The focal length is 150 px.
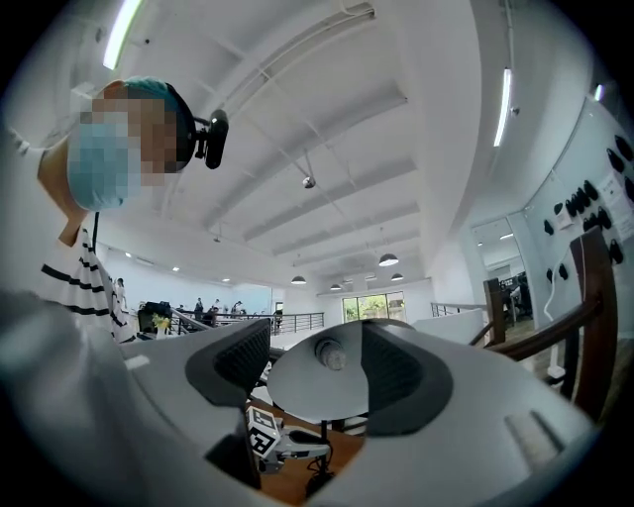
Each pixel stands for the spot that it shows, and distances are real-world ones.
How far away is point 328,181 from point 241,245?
3.90 meters

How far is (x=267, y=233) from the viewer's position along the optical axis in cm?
517.3

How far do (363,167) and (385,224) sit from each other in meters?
2.30

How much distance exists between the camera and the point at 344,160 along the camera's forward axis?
2.77 metres

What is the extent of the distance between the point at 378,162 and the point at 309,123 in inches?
65.83

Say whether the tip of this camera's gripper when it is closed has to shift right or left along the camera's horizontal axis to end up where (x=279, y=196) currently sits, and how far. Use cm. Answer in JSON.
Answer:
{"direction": "left", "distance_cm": 84.0}

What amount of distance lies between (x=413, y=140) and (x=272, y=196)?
337.0 centimetres

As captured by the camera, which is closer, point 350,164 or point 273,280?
point 350,164

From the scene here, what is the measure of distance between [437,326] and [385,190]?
3256 mm

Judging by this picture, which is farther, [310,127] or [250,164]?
[250,164]

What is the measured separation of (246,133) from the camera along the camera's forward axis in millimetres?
2060

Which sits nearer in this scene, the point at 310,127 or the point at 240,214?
the point at 310,127

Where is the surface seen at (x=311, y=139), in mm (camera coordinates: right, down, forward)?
(-24, -1928, 2294)

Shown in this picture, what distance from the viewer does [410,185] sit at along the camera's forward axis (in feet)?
10.67

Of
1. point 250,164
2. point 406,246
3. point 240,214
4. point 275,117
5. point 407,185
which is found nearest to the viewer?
point 275,117

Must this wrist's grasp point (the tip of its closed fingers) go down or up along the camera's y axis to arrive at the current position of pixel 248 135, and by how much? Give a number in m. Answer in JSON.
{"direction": "up", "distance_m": 2.014}

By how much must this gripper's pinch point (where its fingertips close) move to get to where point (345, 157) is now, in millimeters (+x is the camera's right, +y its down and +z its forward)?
(651, -1875, 2597)

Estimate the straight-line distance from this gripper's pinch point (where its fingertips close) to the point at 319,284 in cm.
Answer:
724.8

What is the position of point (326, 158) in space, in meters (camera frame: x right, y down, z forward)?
(0.267, -1.793, 2.722)

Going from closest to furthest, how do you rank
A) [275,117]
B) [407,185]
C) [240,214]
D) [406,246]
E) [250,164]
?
[275,117]
[250,164]
[407,185]
[240,214]
[406,246]

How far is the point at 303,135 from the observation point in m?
2.22

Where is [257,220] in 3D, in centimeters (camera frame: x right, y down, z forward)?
(-179.3, -92.4, 461.9)

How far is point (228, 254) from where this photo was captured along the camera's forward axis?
17.719 feet

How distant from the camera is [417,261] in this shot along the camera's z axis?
20.348 ft

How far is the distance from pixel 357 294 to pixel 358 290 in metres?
0.20

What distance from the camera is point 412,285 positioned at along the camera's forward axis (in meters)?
6.14

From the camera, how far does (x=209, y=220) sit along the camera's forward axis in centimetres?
429.3
